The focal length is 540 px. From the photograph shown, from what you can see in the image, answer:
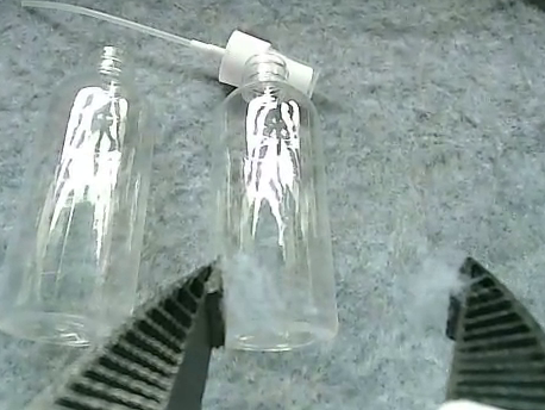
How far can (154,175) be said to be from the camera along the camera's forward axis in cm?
21.4

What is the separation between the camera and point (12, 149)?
21.4 cm

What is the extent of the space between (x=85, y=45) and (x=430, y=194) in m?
0.166

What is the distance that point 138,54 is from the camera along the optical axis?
24.3cm

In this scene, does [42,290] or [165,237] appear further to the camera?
[165,237]

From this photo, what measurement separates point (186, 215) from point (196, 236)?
0.033 feet

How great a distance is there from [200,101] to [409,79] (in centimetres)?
9.7

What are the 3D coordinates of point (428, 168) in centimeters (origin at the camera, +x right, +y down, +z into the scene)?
(6.5, -1.5, 22.6)

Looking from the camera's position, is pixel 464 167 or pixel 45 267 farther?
pixel 464 167

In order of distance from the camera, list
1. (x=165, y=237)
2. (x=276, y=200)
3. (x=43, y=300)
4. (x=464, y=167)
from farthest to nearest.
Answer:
(x=464, y=167) > (x=165, y=237) > (x=276, y=200) > (x=43, y=300)

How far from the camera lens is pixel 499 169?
228 millimetres

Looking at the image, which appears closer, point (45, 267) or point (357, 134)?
point (45, 267)

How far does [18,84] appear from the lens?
9.04 inches

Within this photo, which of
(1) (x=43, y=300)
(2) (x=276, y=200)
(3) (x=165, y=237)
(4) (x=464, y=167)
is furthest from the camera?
(4) (x=464, y=167)

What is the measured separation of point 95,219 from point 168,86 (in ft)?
0.284

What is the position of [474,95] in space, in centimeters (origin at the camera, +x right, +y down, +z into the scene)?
(9.1, -5.0, 24.7)

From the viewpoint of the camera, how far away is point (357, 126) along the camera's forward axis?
0.765ft

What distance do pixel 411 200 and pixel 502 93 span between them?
76mm

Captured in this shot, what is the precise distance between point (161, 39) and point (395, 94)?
111mm

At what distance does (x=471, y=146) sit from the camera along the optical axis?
0.233 meters

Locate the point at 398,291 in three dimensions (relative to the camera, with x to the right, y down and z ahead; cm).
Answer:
(4.6, 3.1, 19.9)

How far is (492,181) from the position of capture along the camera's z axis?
0.225 m

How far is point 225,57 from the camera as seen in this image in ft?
0.721
